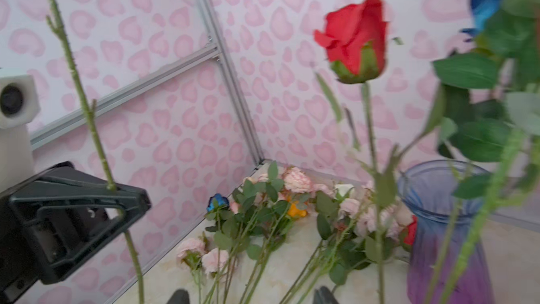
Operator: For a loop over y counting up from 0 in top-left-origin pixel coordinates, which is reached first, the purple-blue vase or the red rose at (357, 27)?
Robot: the red rose
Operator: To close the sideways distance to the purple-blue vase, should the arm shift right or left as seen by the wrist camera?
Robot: right
